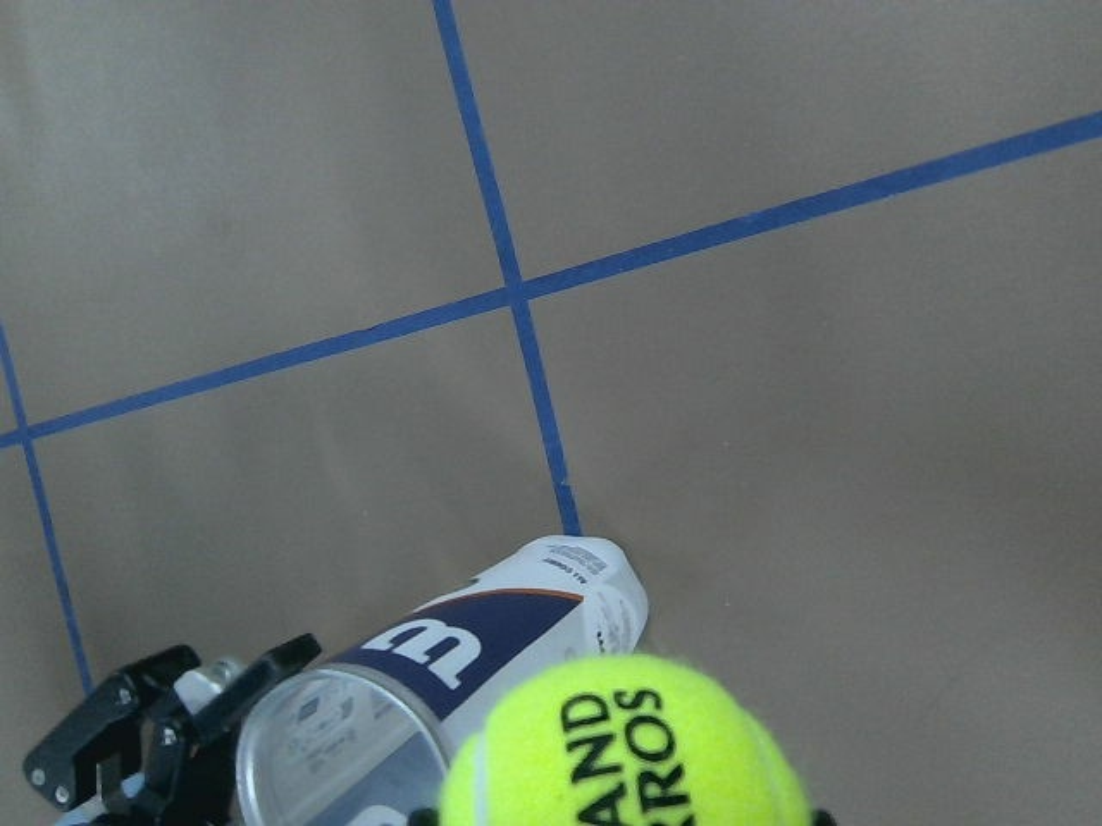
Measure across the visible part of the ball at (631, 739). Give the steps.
Physical size ≈ 5.1 cm
Endpoints: (469, 739), (772, 739)
Size in the image = 772 - 469 = 303 px
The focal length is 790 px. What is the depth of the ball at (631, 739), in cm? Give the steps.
Depth = focal length · physical size / size in the image = 790 · 5.1 / 303 = 13.3 cm
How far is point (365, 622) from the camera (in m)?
0.470
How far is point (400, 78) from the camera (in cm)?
42.4
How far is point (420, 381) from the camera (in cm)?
43.9
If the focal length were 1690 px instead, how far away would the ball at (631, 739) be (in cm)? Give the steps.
Depth = focal length · physical size / size in the image = 1690 · 5.1 / 303 = 28.4 cm
